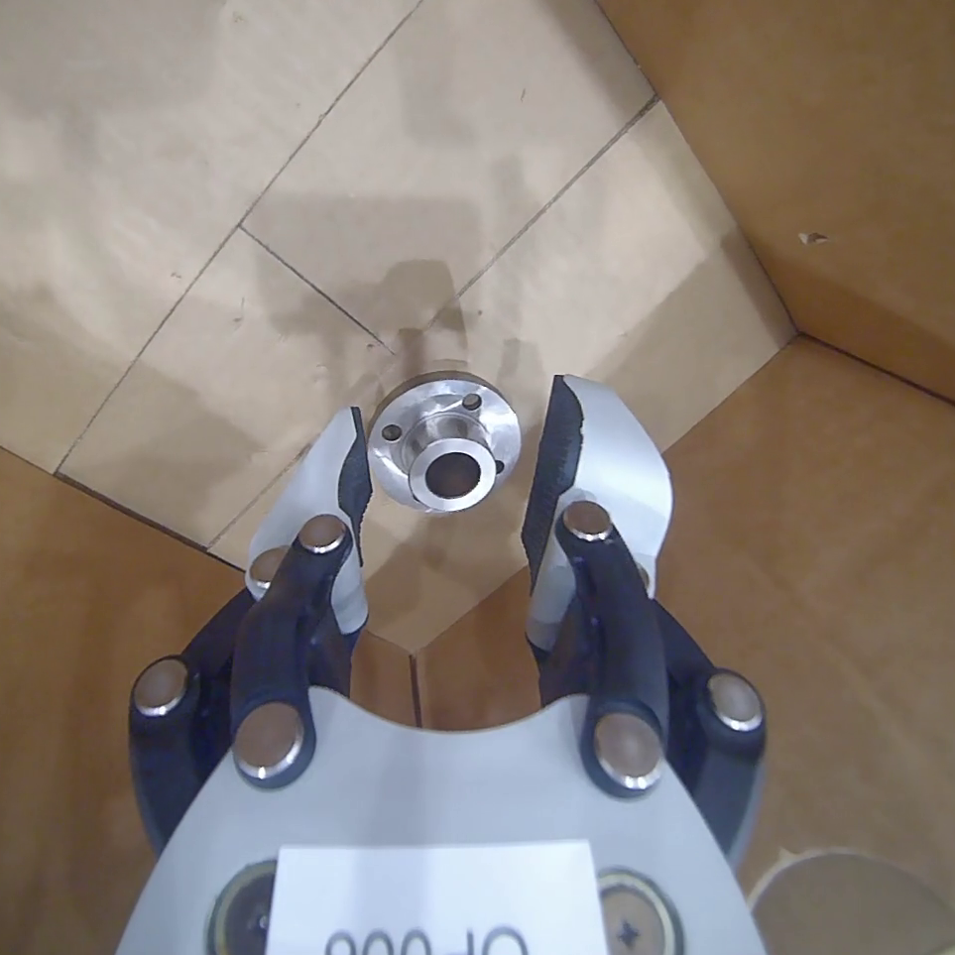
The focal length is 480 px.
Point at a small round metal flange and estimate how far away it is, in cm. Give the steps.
Pixel: (442, 441)
Edges: (392, 393), (490, 491)
Size in the image = sqrt((490 - 392)**2 + (491 - 393)**2) = 139 px
Actual size ~ 4.6 cm
Depth = focal length * actual size / size in the image = 480 * 4.6 / 139 = 15.9 cm
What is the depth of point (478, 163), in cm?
13.2
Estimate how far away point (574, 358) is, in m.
0.17
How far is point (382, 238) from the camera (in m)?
0.14
